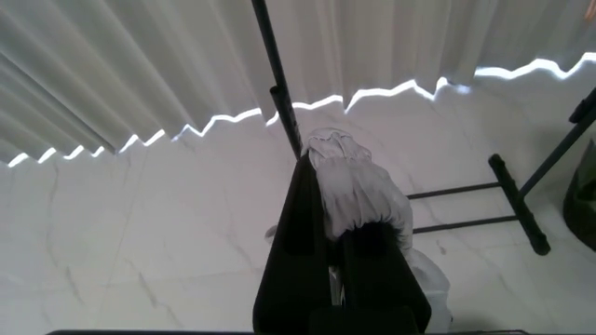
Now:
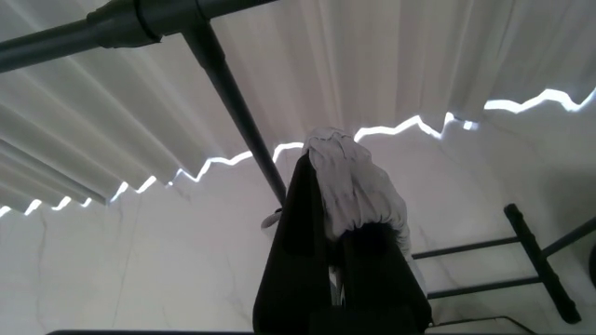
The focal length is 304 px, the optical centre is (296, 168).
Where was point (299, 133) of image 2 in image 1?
[301, 94]
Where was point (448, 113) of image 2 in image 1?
[442, 78]
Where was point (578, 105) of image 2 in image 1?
[566, 73]
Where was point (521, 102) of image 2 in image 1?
[511, 70]
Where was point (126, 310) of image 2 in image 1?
[129, 244]
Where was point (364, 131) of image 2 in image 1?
[362, 93]
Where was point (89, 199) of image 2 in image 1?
[101, 148]
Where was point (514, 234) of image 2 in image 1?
[496, 180]
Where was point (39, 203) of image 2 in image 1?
[53, 151]
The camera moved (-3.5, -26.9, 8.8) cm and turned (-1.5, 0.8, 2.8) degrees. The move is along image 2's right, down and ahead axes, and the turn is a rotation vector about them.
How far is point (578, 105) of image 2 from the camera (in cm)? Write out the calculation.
Same point in image 1: (566, 73)
Lens distortion: small
Without the rotation = (566, 73) rotated by (1.5, -0.8, -2.8) degrees = (556, 52)
Parallax in y = 52 − 105 = -53 px
Pixels from centre = 52 − 168 = -116 px
Depth = (focal length × move down − pixels from centre × move ahead) / parallax = (304 × (-26.9) − (-116) × 8.8) / (-53) = (-8177.6 − (-1020.8)) / (-53) = -7156.8 / (-53) = 135.0 cm
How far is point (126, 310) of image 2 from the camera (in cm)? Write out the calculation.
Same point in image 1: (129, 244)
Lens distortion: small
Without the rotation = (129, 244) rotated by (1.5, -0.8, -2.8) degrees = (128, 244)
Parallax in y = 244 − 310 = -66 px
Pixels from centre = 244 − 168 = 76 px
Depth = (focal length × move down − pixels from centre × move ahead) / parallax = (304 × (-26.9) − 76 × 8.8) / (-66) = (-8177.6 − 668.8) / (-66) = -8846.4 / (-66) = 134.0 cm
